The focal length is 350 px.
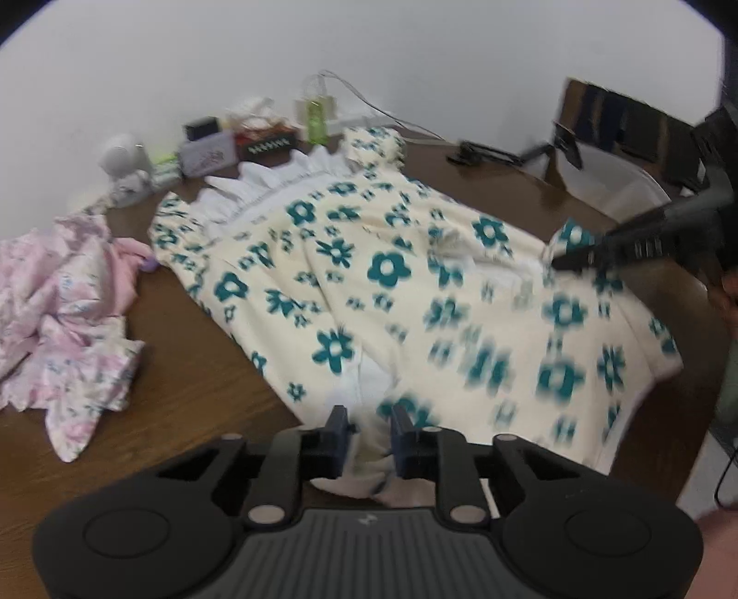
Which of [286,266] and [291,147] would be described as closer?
[286,266]

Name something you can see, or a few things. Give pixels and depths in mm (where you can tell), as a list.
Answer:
- brown table (193, 368): 203 mm
- chair (618, 133)
- green bottle (316, 117): 526 mm
- crumpled pink floral garment (69, 313)
- dark stand (498, 152): 445 mm

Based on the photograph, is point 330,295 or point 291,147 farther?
point 291,147

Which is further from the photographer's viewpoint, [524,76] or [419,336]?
[524,76]

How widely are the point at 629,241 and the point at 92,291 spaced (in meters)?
0.424

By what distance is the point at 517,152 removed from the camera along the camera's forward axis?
2.920ft

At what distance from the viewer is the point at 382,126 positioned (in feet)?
2.039

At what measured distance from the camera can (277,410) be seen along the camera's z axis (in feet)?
0.591

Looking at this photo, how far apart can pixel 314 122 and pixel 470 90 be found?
46.3 cm

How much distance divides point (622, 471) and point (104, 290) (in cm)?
40.3

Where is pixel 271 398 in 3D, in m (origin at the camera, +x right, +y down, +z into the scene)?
(-0.055, 0.038, 0.186)

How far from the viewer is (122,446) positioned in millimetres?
161

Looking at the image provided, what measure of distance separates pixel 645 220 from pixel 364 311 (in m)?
0.211

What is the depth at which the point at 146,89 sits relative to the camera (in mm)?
400

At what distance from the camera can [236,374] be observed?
0.653 ft

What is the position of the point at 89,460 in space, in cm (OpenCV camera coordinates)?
(-17.7, 8.2, 15.2)

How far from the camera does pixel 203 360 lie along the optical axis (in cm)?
20.8

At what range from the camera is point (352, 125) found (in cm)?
59.4
